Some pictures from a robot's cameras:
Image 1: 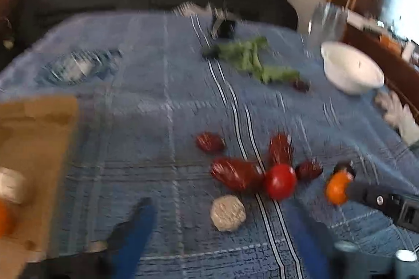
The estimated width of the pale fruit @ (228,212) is one inch.
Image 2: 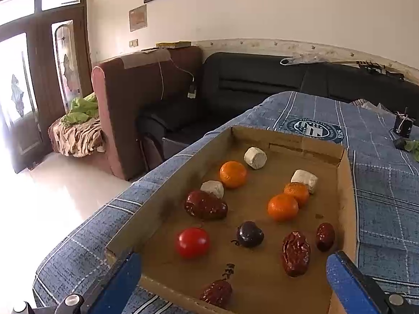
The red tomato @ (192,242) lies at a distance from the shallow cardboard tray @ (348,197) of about seven inches.
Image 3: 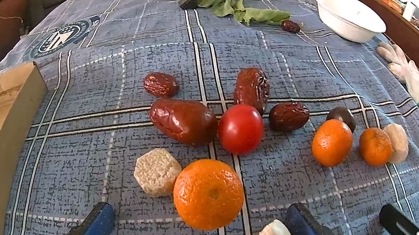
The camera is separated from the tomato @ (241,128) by five inches.
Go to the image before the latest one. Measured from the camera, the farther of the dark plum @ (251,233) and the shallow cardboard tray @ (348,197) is the shallow cardboard tray.
